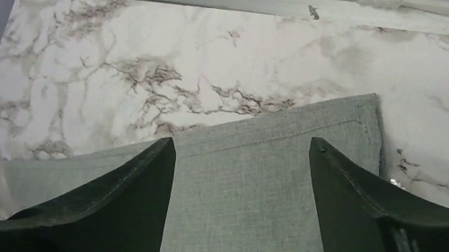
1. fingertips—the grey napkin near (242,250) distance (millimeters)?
It measures 149 millimeters.
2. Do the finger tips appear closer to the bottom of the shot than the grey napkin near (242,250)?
No.
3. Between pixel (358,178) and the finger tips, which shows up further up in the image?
In the image, the finger tips appear further up.
